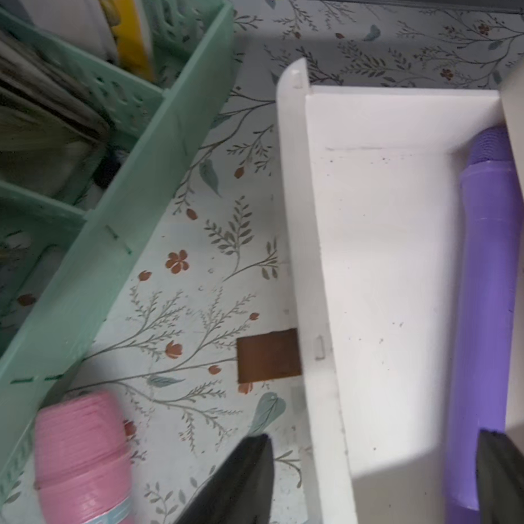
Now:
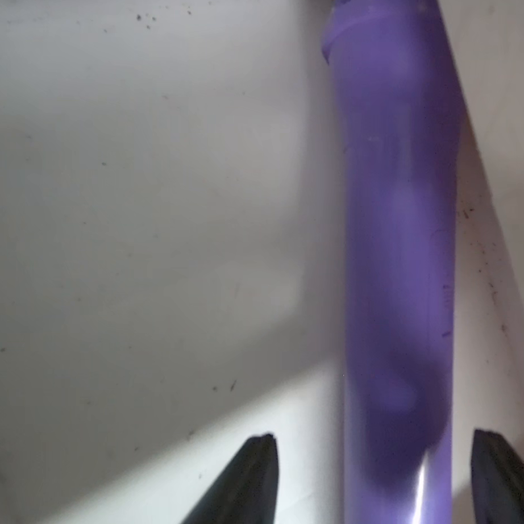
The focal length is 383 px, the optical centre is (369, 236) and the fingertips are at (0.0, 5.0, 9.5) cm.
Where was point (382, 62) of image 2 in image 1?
[489, 189]
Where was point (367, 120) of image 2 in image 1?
[479, 212]
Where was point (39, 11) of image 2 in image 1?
[355, 157]
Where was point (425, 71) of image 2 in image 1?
[509, 195]
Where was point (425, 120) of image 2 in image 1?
[505, 216]
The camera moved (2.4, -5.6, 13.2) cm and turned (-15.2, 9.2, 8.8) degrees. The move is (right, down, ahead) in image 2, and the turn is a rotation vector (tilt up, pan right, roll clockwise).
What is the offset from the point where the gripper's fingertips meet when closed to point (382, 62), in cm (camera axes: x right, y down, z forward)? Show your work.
In image 1: (489, 189)
Lens distortion: small
Without the rotation = (489, 189) rotated by (15.2, -9.2, -8.8) degrees = (414, 69)
Parallax in x = 414 − 382 = 32 px
Pixels from centre = 414 − 369 = 45 px
Depth = (focal length × move right − pixels from centre × move ahead) / parallax = (383 × 2.4 − 45 × 13.2) / 32 = (919.2 − 594) / 32 = 325.2 / 32 = 10.2 cm
Right of the camera ≈ 0.3 cm
Down from the camera ≈ -4.4 cm
Offset = (right, down, depth) − fingertips = (0.3, -4.4, 10.2) − (0.0, 5.0, 9.5) = (0.3, -9.4, 0.7) cm
Between the fingers? no
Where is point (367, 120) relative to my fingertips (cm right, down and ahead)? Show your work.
In image 1: (479, 212)
Lens distortion: small, but non-square pixels can throw off triangulation
Depth by eye ≈ 10.2 cm
Right of the camera ≈ -0.1 cm
Down from the camera ≈ -2.9 cm
Offset = (right, down, depth) − fingertips = (-0.1, -2.9, 10.2) − (0.0, 5.0, 9.5) = (-0.1, -7.9, 0.7) cm
Between the fingers? no
